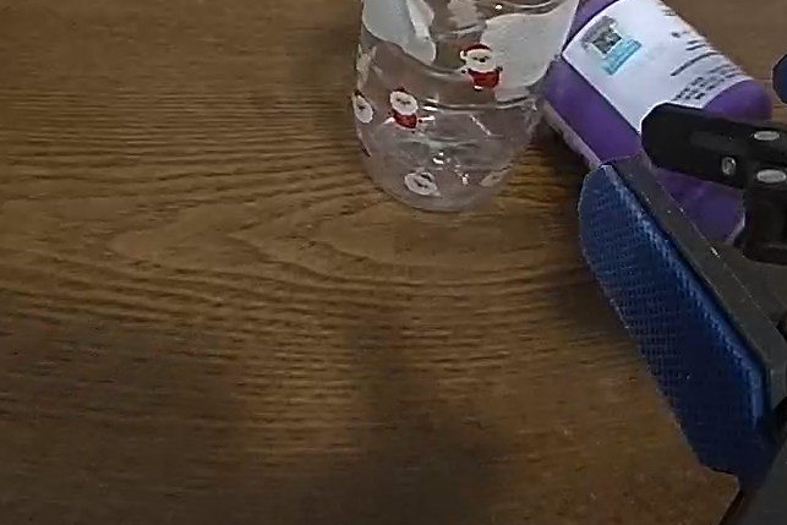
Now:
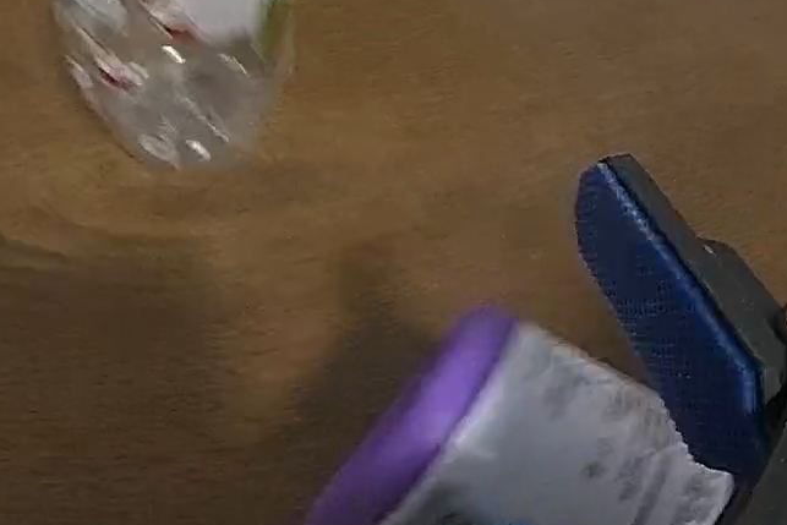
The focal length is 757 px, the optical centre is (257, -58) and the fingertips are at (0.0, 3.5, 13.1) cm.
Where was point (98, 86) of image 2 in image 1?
[378, 123]
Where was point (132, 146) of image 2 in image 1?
[390, 182]
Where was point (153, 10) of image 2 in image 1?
[467, 58]
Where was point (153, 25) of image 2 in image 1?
[462, 72]
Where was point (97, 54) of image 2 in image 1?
[392, 93]
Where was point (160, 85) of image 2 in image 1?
[444, 127]
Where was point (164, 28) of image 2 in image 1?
[472, 76]
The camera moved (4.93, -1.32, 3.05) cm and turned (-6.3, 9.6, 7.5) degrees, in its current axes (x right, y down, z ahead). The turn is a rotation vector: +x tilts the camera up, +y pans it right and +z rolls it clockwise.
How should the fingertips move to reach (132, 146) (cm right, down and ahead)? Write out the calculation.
Same point in image 1: (390, 182)
Lens distortion: too large to triangulate
Depth ≈ 22.4 cm
Right of the camera ≈ -3.8 cm
Down from the camera ≈ 6.3 cm
Offset = (right, down, depth) - fingertips = (-3.8, 6.3, 22.4) - (0.0, 3.5, 13.1) = (-3.8, 2.8, 9.3) cm
Between the fingers? no
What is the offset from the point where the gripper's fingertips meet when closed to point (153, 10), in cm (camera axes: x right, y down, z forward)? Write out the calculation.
Same point in image 1: (467, 58)
Lens distortion: small
Corrected for the turn = (467, 58) rotated by (6.3, -9.6, -7.5) degrees = (342, -47)
Shift in x = 342 - 153 = 189 px
Pixels from centre = 342 - 257 = 85 px
Depth = (focal length * move right - pixels from centre * move ahead) / shift = (757 * 4.93 - 85 * 3.05) / 189 = (3732.01 - 259.25) / 189 = 3472.76 / 189 = 18.4 cm
Right of the camera = (x - centre x) * depth / focal length = (153 - 257) * 18.4 / 757 = -2.5 cm
Down from the camera = (y - centre y) * depth / focal length = (10 - (-58)) * 18.4 / 757 = 1.7 cm
Offset = (right, down, depth) - fingertips = (-2.5, 1.7, 18.4) - (0.0, 3.5, 13.1) = (-2.5, -1.8, 5.3) cm
Between the fingers? no
